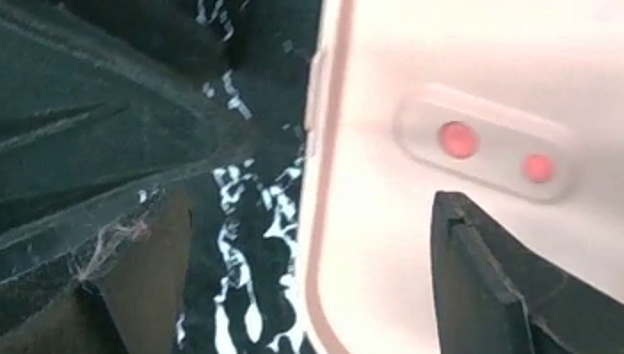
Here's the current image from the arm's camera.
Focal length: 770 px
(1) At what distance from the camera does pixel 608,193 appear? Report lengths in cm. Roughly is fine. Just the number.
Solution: 17
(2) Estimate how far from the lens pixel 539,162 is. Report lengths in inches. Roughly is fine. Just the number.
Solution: 7
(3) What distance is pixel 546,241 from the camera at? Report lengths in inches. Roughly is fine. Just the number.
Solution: 7
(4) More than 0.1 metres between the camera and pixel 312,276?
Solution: Yes.
